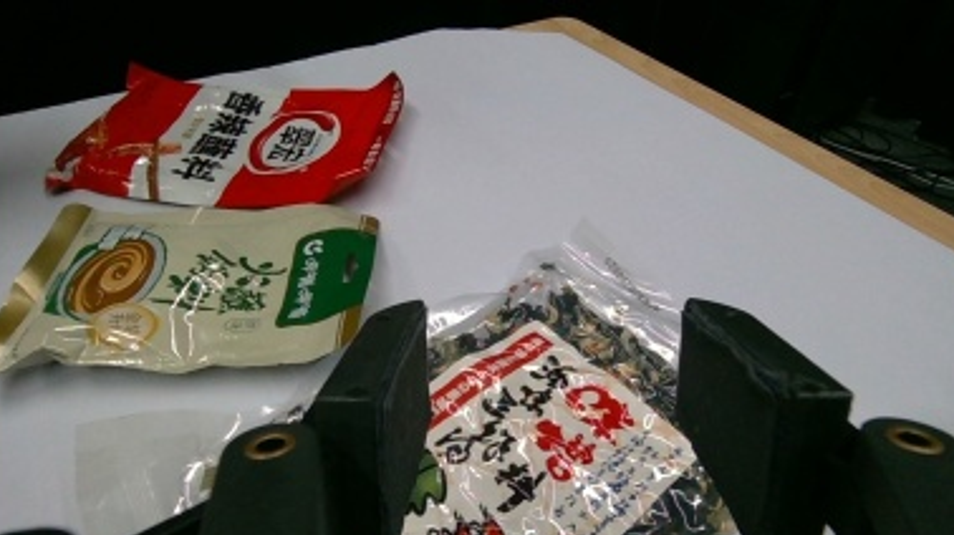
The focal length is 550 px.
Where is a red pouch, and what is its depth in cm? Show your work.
Location: (193, 145)
Opposite edges: (81, 132), (381, 143)
Size in the image = √((381 − 81)² + (143 − 132)²) = 300 px
Physical size ≈ 19.9 cm
Distance = focal length × physical size ÷ size in the image = 550 × 19.9 ÷ 300 = 36.5 cm
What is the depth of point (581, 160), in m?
0.406
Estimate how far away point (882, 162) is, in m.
1.711
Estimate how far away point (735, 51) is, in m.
1.472
